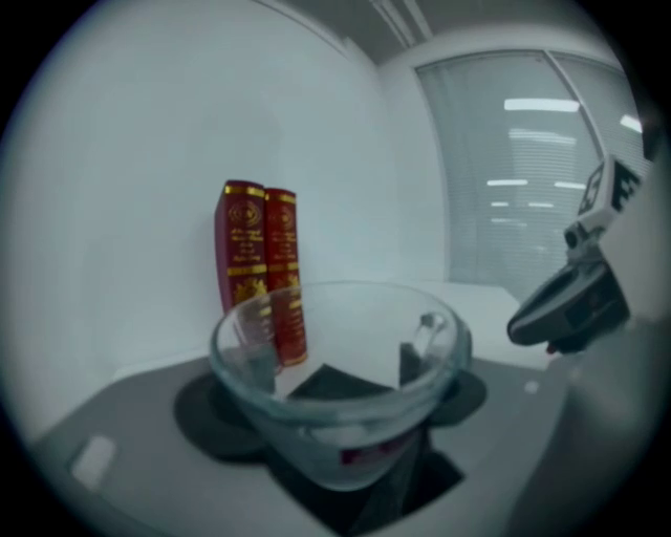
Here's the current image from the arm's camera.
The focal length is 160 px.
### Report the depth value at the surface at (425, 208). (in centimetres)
80.9

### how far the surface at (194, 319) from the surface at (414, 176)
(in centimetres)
114.3

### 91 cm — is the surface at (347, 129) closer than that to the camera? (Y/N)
Y

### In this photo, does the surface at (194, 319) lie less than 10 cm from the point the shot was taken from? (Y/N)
N

